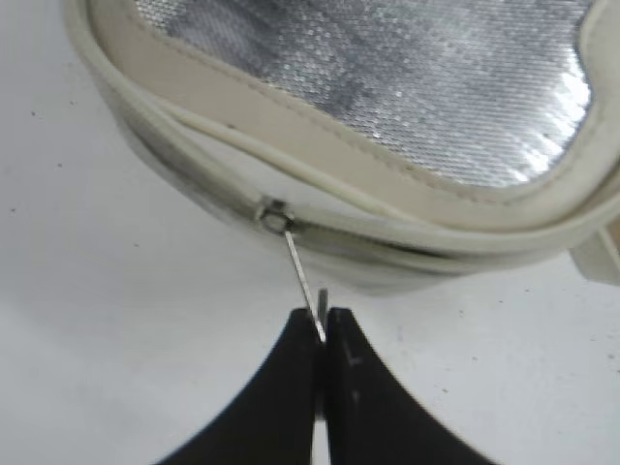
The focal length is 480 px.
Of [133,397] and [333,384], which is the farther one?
[133,397]

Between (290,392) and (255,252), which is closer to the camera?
(290,392)

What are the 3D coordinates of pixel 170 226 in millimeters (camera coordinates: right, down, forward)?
(-74, 5, 255)

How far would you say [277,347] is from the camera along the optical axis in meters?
0.096

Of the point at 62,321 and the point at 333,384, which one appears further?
the point at 62,321

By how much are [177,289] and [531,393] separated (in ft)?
0.644

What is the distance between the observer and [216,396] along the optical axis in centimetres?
24.5

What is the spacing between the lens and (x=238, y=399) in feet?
0.257

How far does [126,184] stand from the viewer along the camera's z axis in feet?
0.843

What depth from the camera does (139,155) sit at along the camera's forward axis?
0.829 feet

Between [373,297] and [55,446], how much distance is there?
175 mm

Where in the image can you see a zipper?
(276, 216)

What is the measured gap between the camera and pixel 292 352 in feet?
0.308

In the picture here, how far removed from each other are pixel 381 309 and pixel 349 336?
0.162 m

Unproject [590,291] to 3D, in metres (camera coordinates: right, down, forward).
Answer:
(0.155, 0.041, 0.267)

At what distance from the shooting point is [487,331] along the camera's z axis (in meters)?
0.260

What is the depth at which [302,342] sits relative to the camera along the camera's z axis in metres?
0.098

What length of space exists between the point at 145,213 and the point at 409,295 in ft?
0.488
